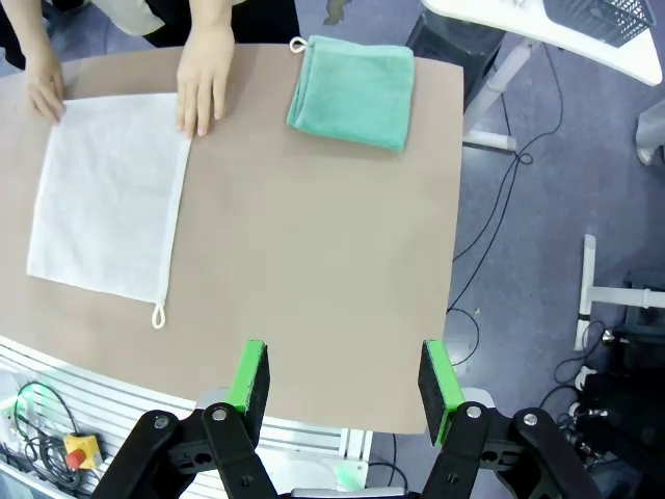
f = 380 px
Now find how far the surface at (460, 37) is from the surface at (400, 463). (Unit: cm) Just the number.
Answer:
162
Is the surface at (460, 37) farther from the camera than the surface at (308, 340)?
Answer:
yep
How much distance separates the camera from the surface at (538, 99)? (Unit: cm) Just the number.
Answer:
143
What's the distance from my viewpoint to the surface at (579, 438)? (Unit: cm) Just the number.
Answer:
129
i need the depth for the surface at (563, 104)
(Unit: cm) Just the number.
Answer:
143
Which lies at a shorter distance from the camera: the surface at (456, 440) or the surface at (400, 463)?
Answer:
surface at (456, 440)
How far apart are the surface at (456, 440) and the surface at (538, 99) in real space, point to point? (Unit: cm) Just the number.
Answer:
178
